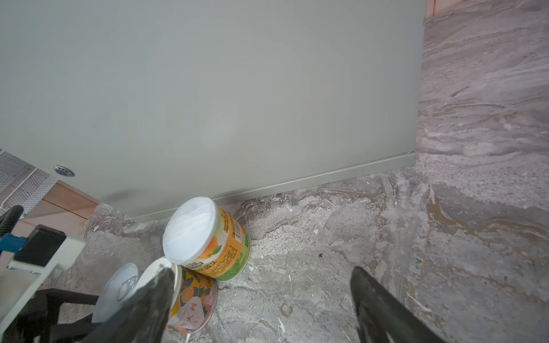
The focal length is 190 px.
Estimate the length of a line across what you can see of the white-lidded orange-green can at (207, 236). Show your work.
True size ≈ 10.9 cm
Edge pixels: (168, 221), (250, 253)
Apparent size = √((250 - 168)² + (253 - 221)²) = 88 px
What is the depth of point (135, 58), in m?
0.167
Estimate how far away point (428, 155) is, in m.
0.224
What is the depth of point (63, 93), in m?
0.203
